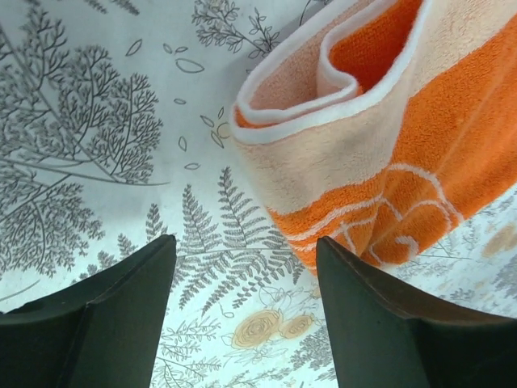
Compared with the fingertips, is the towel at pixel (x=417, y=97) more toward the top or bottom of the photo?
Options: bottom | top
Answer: top
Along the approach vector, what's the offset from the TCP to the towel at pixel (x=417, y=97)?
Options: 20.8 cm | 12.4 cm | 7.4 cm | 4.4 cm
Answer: 7.4 cm
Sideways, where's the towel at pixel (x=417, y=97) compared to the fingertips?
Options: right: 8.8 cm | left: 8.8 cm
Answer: right: 8.8 cm
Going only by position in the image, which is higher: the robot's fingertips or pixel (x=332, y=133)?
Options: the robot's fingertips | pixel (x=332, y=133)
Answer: pixel (x=332, y=133)
